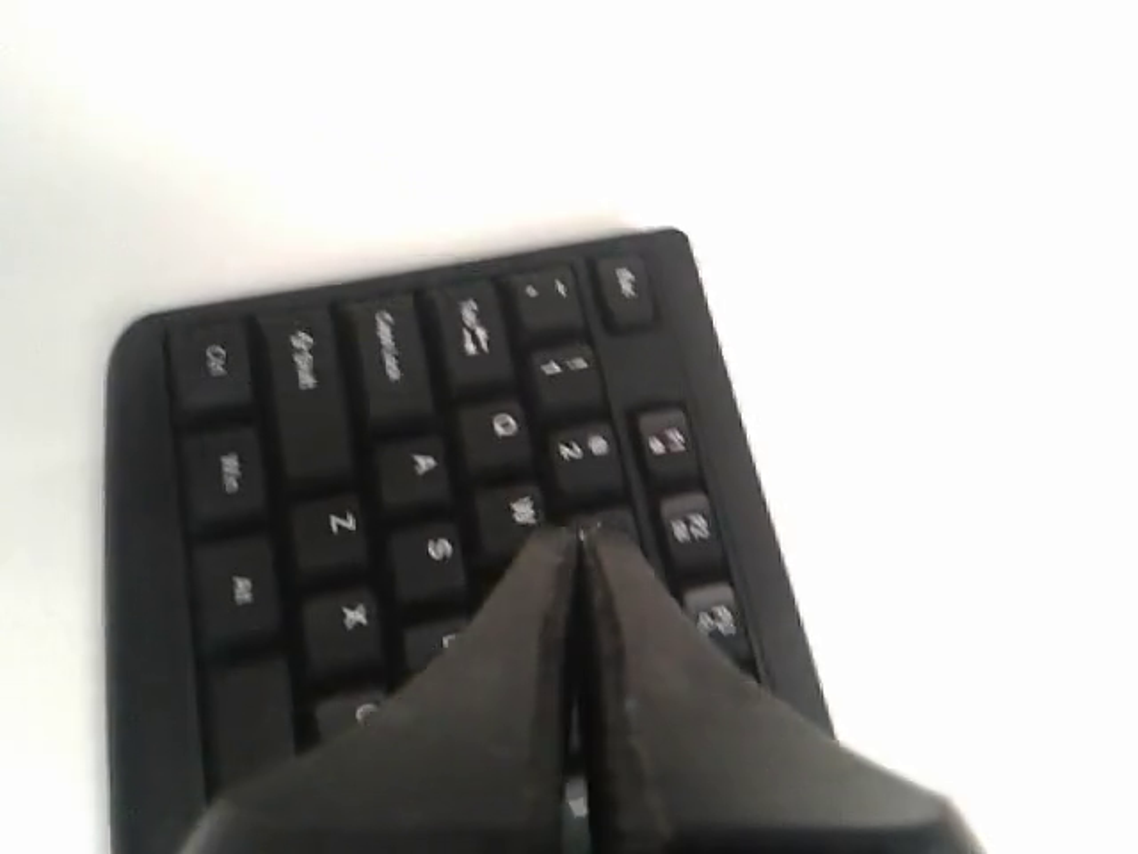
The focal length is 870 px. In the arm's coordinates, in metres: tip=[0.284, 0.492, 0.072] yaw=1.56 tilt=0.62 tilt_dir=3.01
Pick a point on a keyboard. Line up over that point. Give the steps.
Keyboard: pixel (338, 458)
Going straight down, the gripper lands at: (533, 632)
Offset right in the picture ≈ -0.044 m
Offset up in the picture ≈ 0.036 m
Picture right, in the arm's axes = (cos(yaw), sin(yaw)) = (cos(1.56), sin(1.56)) = (0.011, 1.000)
Picture up, in the arm's axes = (-sin(yaw), cos(yaw)) = (-1.000, 0.011)
Move = offset right × picture right + offset up × picture up = -0.044 × (0.011, 1.000) + 0.036 × (-1.000, 0.011) = (-0.036, -0.044) m
Target = tip + move = (0.284, 0.492) + (-0.036, -0.044) = (0.248, 0.448) m
Distance to move = √((-0.036)² + (-0.044)²) = 0.057 m
Lined up before moving (within 0.02 m)? 0.057 ≥ 0.02, so no
